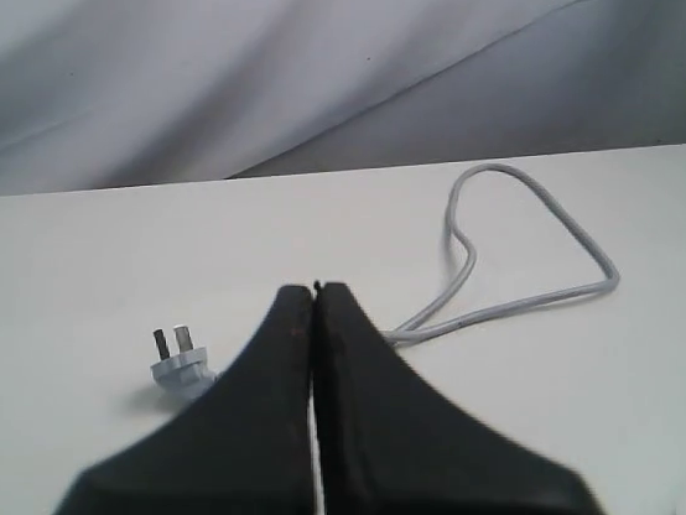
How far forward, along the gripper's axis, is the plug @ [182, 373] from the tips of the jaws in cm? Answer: roughly 22 centimetres
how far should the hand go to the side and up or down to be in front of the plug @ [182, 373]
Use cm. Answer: 8 centimetres left, then 17 centimetres down
